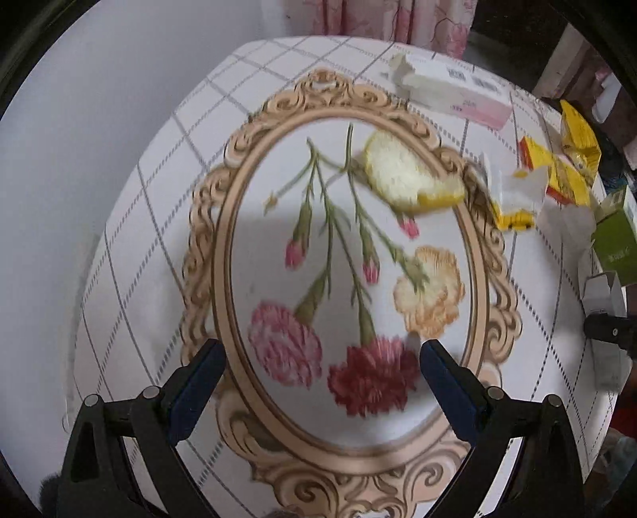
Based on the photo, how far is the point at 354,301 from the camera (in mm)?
120

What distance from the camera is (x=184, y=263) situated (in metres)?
0.13

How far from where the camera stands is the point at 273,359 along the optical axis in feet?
0.38

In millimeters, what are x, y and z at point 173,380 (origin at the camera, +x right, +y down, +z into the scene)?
(-54, 41, 72)

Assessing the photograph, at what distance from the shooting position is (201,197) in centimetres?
14.5

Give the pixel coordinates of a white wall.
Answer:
(59,139)

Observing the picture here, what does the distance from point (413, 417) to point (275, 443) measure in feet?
0.24

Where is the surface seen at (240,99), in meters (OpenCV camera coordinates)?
(-0.073, -0.157, 0.175)

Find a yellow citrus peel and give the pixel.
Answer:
(406, 175)

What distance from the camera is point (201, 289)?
0.13 metres

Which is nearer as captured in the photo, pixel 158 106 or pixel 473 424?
pixel 473 424

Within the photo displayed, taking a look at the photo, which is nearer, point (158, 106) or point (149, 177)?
point (149, 177)

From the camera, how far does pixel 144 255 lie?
0.14 m

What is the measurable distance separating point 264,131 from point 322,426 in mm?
193

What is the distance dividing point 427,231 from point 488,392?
0.09m

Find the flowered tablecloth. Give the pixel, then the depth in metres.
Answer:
[159, 239], 0.139 metres

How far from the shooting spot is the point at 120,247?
0.14 metres

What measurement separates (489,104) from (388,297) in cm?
18.4

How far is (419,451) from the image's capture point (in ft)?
0.31

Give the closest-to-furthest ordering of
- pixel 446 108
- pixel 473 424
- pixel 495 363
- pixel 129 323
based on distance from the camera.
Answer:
1. pixel 473 424
2. pixel 495 363
3. pixel 129 323
4. pixel 446 108

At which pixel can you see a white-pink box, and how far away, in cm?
(457,95), 13.6 cm
